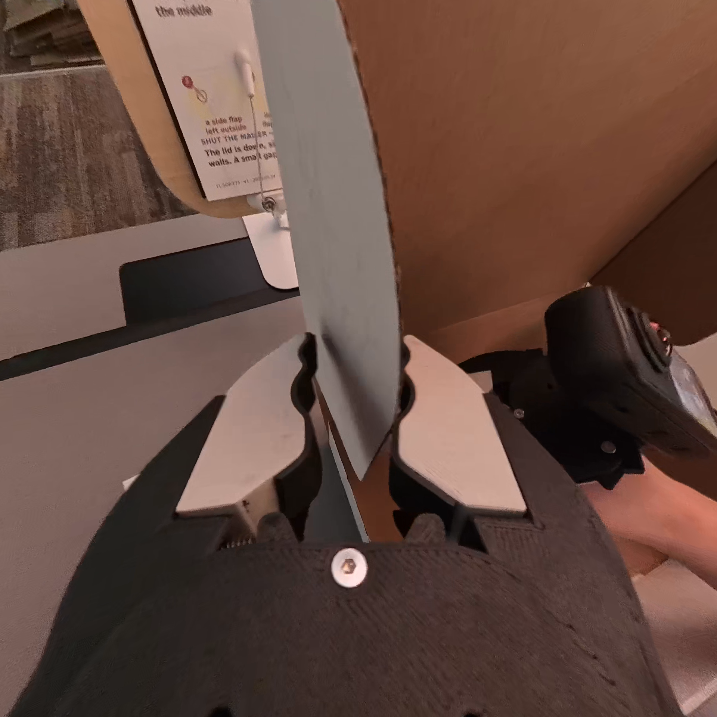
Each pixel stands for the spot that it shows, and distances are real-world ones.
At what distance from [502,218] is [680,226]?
18.1 centimetres

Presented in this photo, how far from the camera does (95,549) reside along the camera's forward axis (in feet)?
0.183

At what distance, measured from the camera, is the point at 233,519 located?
6.2 centimetres

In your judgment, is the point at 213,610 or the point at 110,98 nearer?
the point at 213,610

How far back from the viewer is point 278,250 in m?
0.412

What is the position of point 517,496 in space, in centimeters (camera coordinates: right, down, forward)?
(3.4, 3.0, 6.4)

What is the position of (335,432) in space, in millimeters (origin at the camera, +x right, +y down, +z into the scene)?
(-22, 70, 287)

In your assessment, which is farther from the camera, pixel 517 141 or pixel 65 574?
pixel 65 574

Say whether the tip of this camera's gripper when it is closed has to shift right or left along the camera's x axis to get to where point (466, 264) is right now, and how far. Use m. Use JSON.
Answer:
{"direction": "right", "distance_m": 0.074}

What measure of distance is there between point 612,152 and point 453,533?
216 millimetres

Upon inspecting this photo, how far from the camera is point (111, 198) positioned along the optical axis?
4.442 ft

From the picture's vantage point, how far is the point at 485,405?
0.088 m

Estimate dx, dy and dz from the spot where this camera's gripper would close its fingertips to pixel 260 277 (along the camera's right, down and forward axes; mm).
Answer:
(-129, -97, 252)

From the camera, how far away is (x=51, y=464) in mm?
286

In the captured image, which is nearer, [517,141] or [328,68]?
[328,68]

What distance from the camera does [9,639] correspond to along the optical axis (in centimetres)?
23.4

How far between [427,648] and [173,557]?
0.045 m

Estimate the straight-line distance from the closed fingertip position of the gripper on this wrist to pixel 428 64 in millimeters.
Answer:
100

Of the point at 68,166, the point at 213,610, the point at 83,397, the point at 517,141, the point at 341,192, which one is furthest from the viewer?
the point at 68,166

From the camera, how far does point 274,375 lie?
0.330ft

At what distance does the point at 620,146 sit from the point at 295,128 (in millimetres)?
185

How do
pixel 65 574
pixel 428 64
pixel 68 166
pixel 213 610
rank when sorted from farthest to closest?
1. pixel 68 166
2. pixel 65 574
3. pixel 428 64
4. pixel 213 610

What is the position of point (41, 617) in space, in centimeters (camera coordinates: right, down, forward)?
(-25.4, 20.8, 24.1)

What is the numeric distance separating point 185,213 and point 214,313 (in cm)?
129.3

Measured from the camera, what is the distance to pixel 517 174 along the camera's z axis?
0.152m

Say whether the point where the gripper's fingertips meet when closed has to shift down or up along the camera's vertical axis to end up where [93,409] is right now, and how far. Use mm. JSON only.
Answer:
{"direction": "down", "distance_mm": 62}

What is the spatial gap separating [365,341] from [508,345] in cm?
28.1
